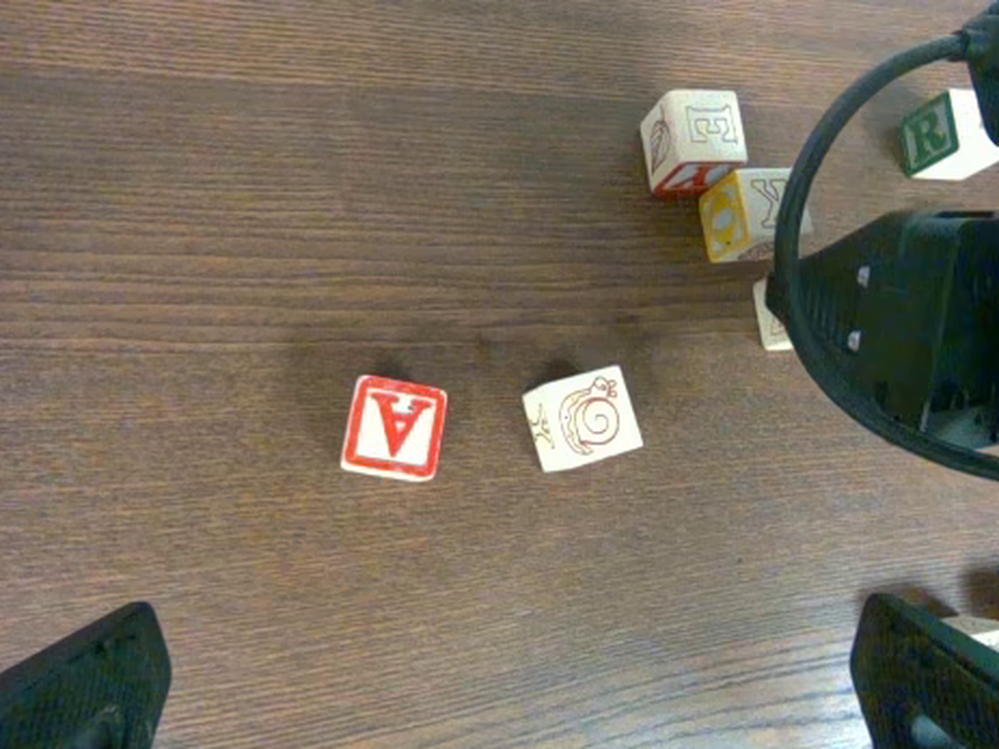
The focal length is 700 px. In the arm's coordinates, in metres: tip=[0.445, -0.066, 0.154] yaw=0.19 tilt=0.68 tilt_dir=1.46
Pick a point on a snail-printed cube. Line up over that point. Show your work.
Snail-printed cube: at (579, 409)
Spot straight below the gripper: (403, 567)
Offset right in the picture ~ 0.056 m
Offset up in the picture ~ 0.055 m
Picture right, in the arm's axes = (cos(yaw), sin(yaw)) = (cos(0.19), sin(0.19)) = (0.982, 0.189)
Picture up, in the arm's axes = (-sin(yaw), cos(yaw)) = (-0.189, 0.982)
Move = offset right * picture right + offset up * picture up = 0.056 * (0.982, 0.189) + 0.055 * (-0.189, 0.982) = (0.045, 0.065) m
Goal = tip + move = (0.445, -0.066) + (0.045, 0.065) = (0.490, -0.001) m
Length of the move = sqrt(0.045**2 + 0.065**2) = 0.079 m
Lined up to begin with (within 0.02 m)? 0.079 >= 0.02, so no
